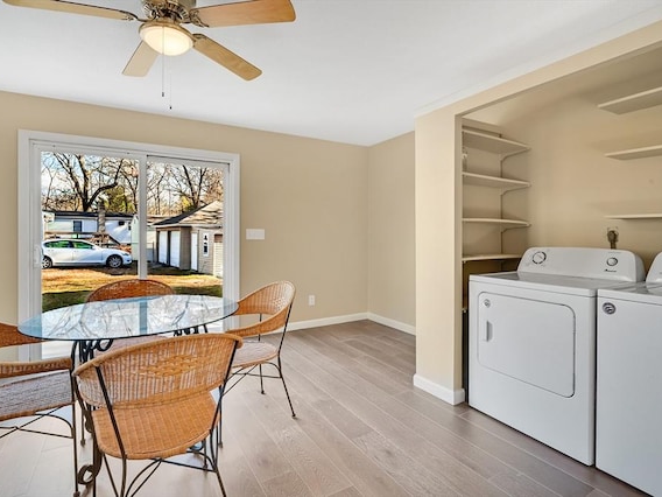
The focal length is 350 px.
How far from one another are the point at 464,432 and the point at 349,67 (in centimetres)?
249

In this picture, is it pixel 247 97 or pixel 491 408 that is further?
pixel 247 97

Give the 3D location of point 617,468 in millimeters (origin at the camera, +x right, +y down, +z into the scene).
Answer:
(1402, 1079, 1760)

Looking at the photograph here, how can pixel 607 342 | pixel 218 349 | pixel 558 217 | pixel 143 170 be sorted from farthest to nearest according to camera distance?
pixel 143 170, pixel 558 217, pixel 607 342, pixel 218 349

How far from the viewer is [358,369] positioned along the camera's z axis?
10.2ft

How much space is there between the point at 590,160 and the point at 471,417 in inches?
80.1

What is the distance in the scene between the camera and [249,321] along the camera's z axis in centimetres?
396

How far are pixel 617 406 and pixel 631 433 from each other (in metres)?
0.12

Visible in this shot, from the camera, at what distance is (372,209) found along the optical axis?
4.79m

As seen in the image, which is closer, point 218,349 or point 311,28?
point 218,349

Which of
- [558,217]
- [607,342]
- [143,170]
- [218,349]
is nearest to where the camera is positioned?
[218,349]

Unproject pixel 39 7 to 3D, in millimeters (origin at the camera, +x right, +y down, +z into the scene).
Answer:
(-1213, -999, 1412)

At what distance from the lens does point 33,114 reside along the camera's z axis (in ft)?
9.47

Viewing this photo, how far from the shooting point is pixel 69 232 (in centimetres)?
311

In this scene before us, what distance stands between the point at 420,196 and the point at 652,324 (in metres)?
1.58

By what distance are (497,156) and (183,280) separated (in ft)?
10.8

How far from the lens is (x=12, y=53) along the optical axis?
2187mm

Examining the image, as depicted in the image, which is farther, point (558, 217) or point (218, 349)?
point (558, 217)

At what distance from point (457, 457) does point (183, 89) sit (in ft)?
10.4

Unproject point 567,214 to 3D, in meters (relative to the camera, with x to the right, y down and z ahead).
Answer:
(1.82, -0.27, 2.76)

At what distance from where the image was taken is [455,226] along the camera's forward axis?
252 centimetres

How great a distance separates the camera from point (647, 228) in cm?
235

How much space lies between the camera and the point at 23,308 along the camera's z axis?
287 cm
